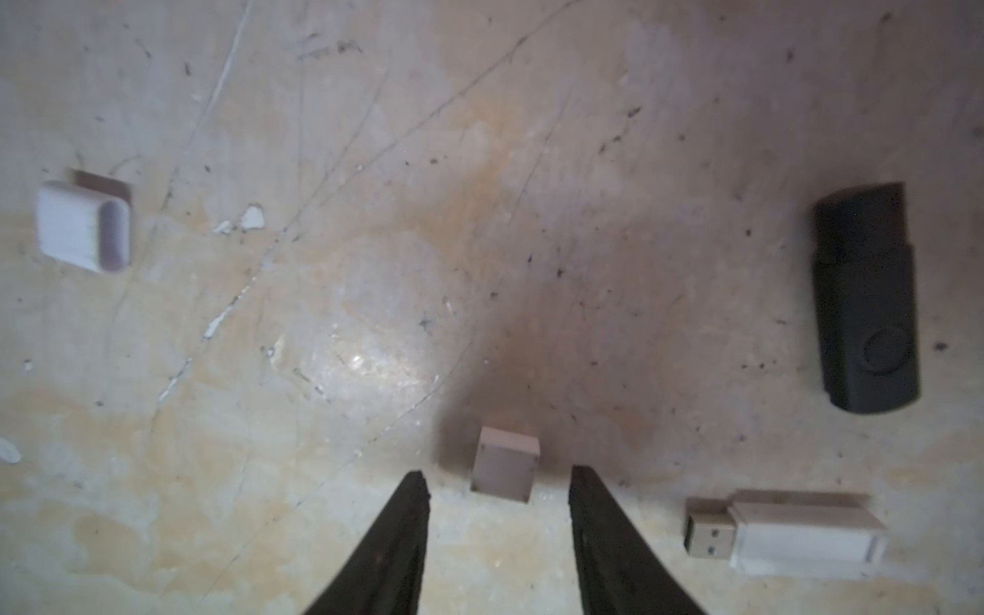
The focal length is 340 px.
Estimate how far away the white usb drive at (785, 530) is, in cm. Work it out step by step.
True size ≈ 2.1 cm
Edge pixels: (784, 575), (787, 504)
Size in the image = sqrt((787 - 784)^2 + (575 - 504)^2) = 71 px
Depth = focal length * true size / size in the image = 340 * 2.1 / 71 = 10.1 cm
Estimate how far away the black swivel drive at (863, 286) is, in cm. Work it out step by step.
True size ≈ 5.5 cm
Edge pixels: (859, 187), (870, 414)
Size in the image = sqrt((870 - 859)^2 + (414 - 187)^2) = 227 px
Depth = focal length * true size / size in the image = 340 * 5.5 / 227 = 8.2 cm
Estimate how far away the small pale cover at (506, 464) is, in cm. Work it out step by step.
True size ≈ 1.8 cm
Edge pixels: (475, 457), (535, 471)
Size in the image = sqrt((535 - 475)^2 + (471 - 457)^2) = 62 px
Depth = focal length * true size / size in the image = 340 * 1.8 / 62 = 9.9 cm
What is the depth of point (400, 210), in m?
0.092
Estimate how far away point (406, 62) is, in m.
0.084
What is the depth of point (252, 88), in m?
0.087
